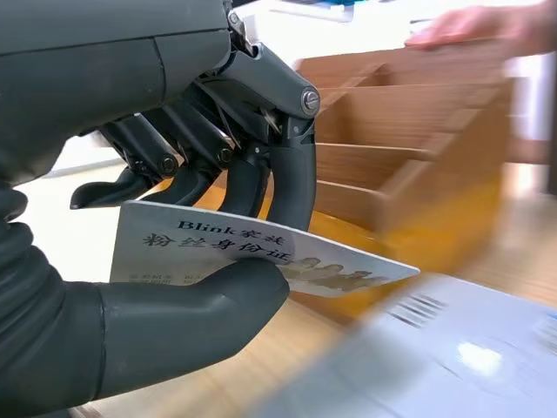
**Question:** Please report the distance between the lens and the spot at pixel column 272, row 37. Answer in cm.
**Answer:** 57.8

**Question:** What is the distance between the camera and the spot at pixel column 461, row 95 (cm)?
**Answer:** 22.6

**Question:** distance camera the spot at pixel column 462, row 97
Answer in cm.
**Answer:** 22.6

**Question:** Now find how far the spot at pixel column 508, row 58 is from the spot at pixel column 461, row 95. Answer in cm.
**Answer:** 5.5

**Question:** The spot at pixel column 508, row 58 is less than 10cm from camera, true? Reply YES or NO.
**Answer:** NO

